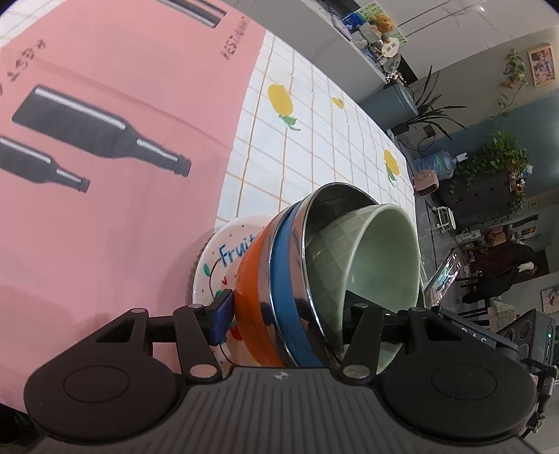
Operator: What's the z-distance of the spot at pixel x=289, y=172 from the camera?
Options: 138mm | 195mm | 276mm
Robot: 276mm
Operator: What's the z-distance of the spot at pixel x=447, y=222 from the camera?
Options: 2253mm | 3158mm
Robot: 2253mm
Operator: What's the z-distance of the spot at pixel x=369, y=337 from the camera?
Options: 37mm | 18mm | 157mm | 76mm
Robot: 76mm
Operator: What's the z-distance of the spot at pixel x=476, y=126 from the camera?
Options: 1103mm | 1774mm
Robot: 1774mm
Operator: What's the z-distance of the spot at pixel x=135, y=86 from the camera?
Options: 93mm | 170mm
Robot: 170mm
